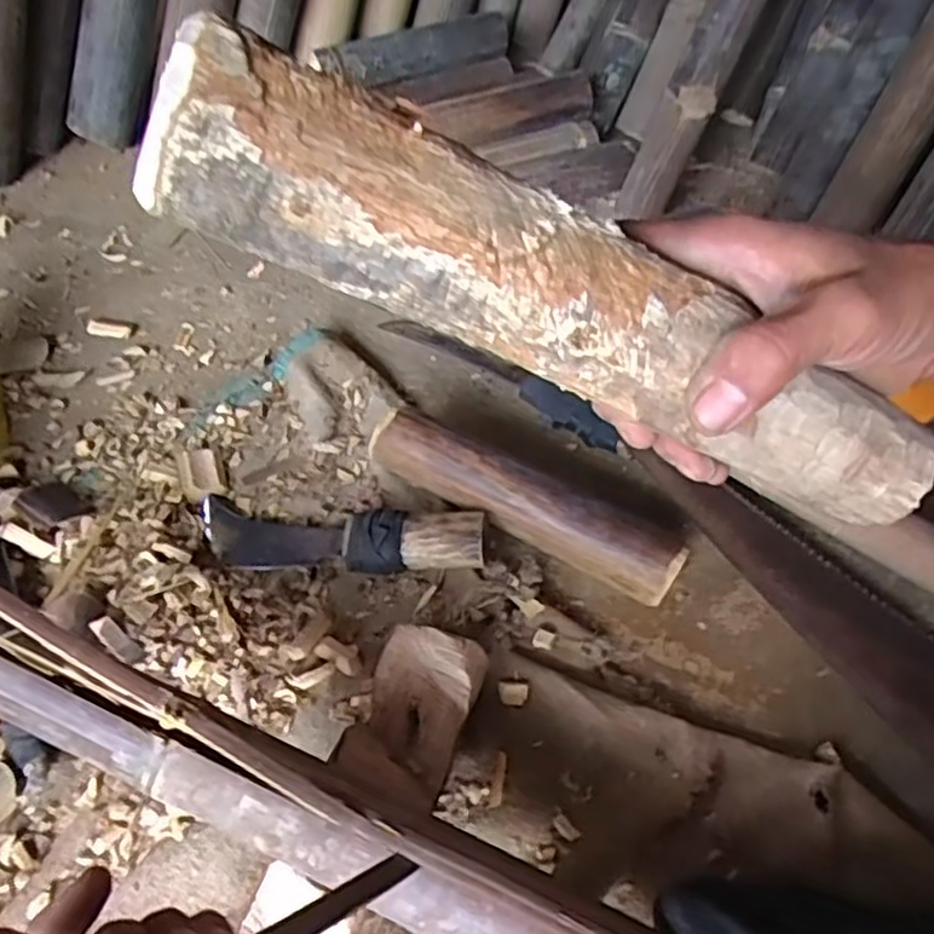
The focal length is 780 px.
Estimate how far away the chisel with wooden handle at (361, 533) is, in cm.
62.4
